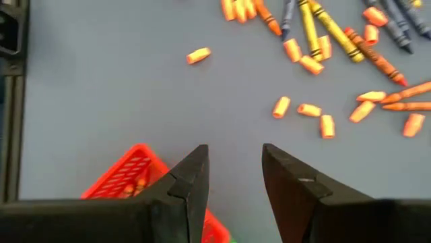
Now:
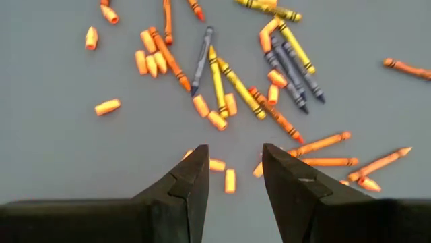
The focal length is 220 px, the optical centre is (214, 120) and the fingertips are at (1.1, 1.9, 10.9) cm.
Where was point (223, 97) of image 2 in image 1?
[317, 40]
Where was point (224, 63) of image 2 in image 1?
[315, 3]
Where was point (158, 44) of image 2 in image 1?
out of view
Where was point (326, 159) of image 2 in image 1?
out of view
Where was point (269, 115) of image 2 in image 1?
[366, 57]
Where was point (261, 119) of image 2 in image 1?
[357, 61]
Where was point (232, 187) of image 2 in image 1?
[331, 132]
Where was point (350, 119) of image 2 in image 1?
out of view
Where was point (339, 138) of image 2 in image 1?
out of view
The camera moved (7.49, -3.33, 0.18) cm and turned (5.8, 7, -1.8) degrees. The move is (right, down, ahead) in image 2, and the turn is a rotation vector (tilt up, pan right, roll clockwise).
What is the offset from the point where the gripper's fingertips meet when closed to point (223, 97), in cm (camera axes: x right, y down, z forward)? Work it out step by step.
Match in image 1: (317, 40)
Lens distortion: small
Without the rotation = (317, 40) rotated by (-5.8, -7, 1.8) degrees = (285, 70)
Disparity in x = 285 - 223 = 62 px
Pixels from centre = 285 - 214 = 71 px
Depth = (focal length · move right - pixels from centre · move ahead) / disparity = (220 · 7.49 - 71 · 0.18) / 62 = (1647.8 - 12.78) / 62 = 1635.02 / 62 = 26.4 cm
Right of the camera = (x - centre x) · depth / focal length = (223 - 214) · 26.4 / 220 = 1.1 cm
Down from the camera = (y - centre y) · depth / focal length = (97 - 120) · 26.4 / 220 = -2.8 cm
Offset = (right, down, depth) - fingertips = (1.1, -2.8, 26.4) - (1.1, 1.9, 10.9) = (0.0, -4.7, 15.5) cm
If I closed now, would that point be between the fingertips? no
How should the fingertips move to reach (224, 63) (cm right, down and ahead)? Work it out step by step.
Match in image 1: (315, 3)
Lens distortion: small
Without the rotation = (315, 3) rotated by (-5.8, -7, 1.8) degrees = (283, 37)
Disparity in x = 283 - 224 = 59 px
Pixels from centre = 283 - 214 = 69 px
Depth = (focal length · move right - pixels from centre · move ahead) / disparity = (220 · 7.49 - 69 · 0.18) / 59 = (1647.8 - 12.42) / 59 = 1635.38 / 59 = 27.7 cm
Right of the camera = (x - centre x) · depth / focal length = (224 - 214) · 27.7 / 220 = 1.3 cm
Down from the camera = (y - centre y) · depth / focal length = (63 - 120) · 27.7 / 220 = -7.2 cm
Offset = (right, down, depth) - fingertips = (1.3, -7.2, 27.7) - (1.1, 1.9, 10.9) = (0.2, -9.1, 16.8) cm
If I closed now, would that point be between the fingertips? no
